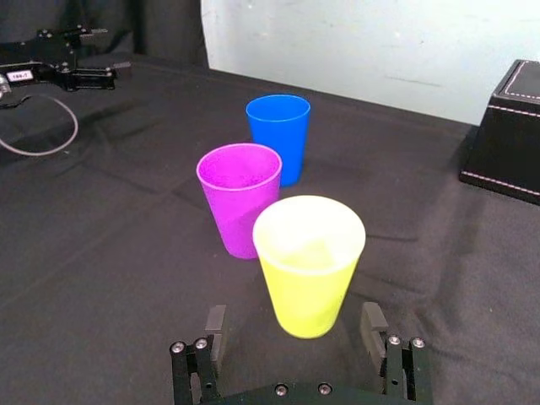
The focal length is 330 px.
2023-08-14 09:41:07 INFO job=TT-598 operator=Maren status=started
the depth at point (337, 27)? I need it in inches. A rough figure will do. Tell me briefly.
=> Along the camera's viewing axis, point (337, 27) is 29 inches out.
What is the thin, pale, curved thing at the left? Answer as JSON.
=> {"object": "cable"}
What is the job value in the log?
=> The job value is TT-598.
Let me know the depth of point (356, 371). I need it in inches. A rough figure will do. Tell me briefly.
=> The estimated depth of point (356, 371) from the camera is 8 inches.
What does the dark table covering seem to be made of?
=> Cloth or fabric
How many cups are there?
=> There are three cups.
